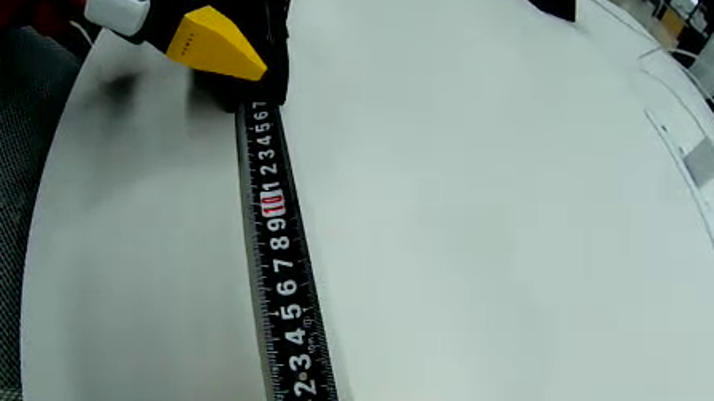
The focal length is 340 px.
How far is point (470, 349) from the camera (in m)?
0.133
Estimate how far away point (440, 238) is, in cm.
15.2
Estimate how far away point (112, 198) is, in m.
0.168
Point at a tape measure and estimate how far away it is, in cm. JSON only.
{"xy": [291, 333], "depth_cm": 11.8}
